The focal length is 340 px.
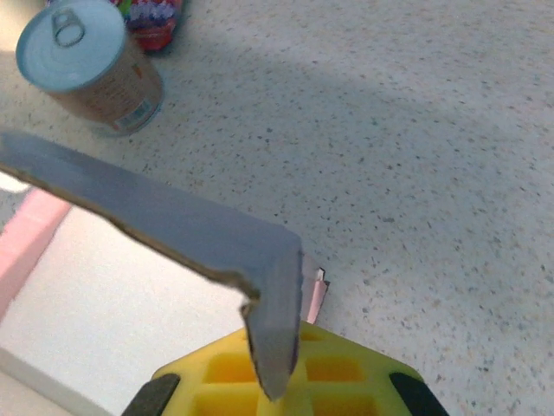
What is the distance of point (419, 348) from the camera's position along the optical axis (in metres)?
0.202

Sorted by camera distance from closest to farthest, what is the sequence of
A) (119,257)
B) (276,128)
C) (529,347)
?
1. (529,347)
2. (119,257)
3. (276,128)

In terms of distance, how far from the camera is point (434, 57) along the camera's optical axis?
0.261m

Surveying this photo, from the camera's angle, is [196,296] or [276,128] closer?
[196,296]

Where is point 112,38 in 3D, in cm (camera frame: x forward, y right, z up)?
(21.7, -10.7, 11.2)

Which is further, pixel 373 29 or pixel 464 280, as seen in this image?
pixel 373 29

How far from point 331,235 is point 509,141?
14.1cm

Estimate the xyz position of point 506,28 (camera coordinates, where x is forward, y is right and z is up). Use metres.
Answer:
(0.262, 0.178, 0.143)

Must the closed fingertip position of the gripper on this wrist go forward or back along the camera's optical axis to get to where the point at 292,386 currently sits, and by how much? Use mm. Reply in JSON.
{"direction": "back", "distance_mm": 33}

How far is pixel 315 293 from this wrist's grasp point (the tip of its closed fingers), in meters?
0.126

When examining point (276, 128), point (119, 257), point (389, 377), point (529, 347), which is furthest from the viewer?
point (276, 128)

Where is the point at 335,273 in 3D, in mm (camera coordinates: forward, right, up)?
(221, 37, -40)

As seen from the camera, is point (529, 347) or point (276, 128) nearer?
point (529, 347)

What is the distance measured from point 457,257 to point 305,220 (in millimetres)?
101

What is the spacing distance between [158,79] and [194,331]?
19.5cm

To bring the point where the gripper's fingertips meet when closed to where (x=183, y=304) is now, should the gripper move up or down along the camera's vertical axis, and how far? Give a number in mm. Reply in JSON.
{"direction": "down", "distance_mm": 26}

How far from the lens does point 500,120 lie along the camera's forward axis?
0.240 meters

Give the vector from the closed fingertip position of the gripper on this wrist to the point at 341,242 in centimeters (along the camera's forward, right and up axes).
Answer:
(13.3, 4.1, 1.4)

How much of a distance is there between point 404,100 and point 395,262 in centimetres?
12.2

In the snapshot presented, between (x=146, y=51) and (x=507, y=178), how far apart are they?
0.299 metres

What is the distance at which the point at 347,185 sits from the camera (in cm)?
23.7

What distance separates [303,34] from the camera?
0.917 feet

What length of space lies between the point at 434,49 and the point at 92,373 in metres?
0.336

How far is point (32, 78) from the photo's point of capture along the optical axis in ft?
0.713

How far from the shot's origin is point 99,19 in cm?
22.4

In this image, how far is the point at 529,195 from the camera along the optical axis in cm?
22.2

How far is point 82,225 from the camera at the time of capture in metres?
0.242
